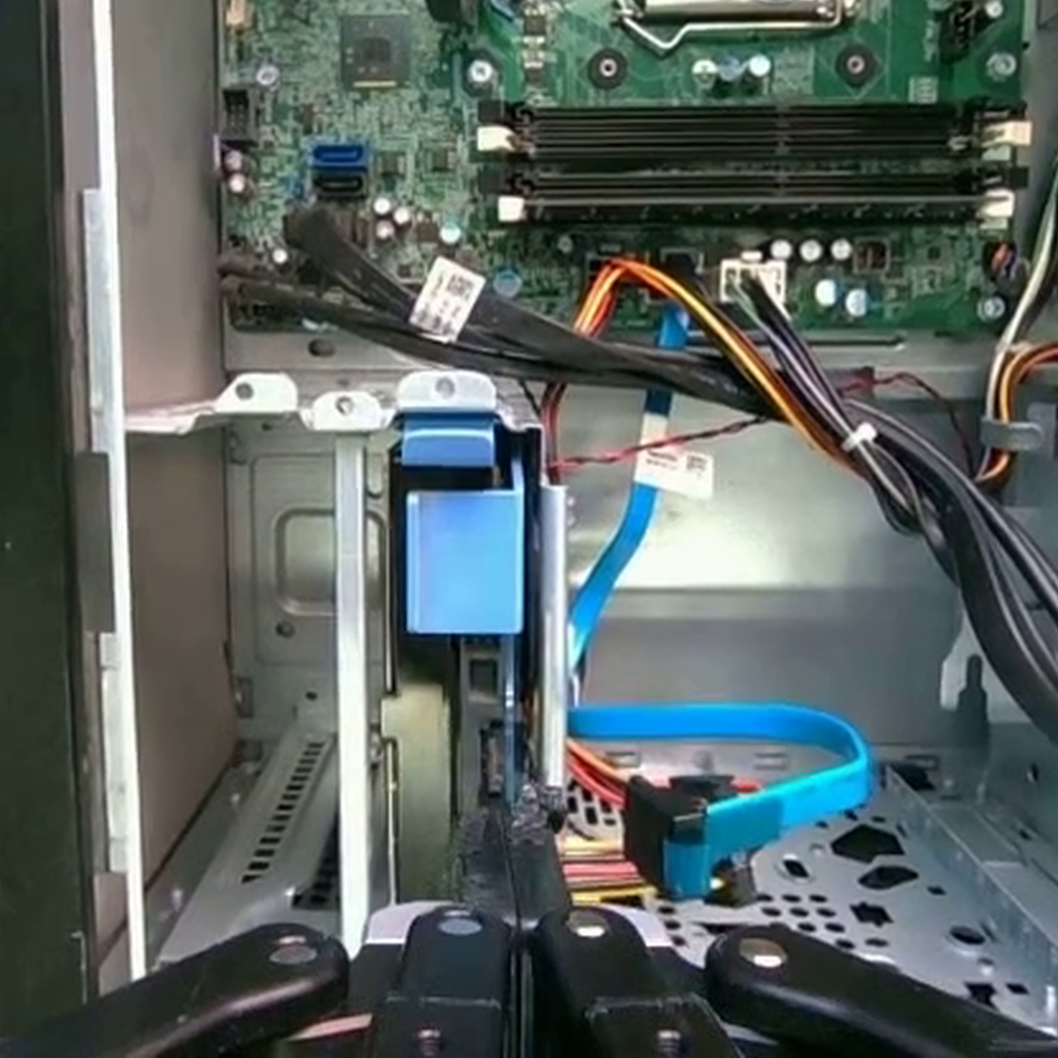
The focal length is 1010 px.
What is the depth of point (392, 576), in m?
0.187
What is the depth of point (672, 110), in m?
0.300
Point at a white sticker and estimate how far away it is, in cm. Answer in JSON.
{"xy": [451, 288], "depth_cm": 24.4}
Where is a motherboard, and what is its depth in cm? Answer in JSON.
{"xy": [710, 59], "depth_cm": 30.4}
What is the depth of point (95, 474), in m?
0.173
